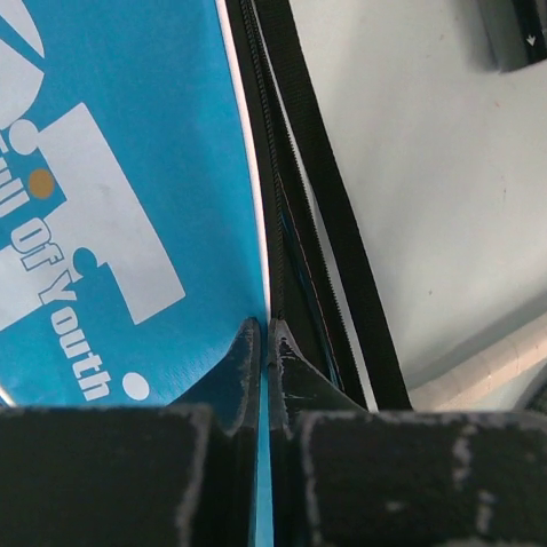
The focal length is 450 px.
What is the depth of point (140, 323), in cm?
17.1
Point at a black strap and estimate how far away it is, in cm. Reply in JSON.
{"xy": [276, 22], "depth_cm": 23.2}
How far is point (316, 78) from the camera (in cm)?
25.3
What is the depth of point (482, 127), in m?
0.290
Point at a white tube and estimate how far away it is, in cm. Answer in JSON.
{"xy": [513, 355], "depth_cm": 30.1}
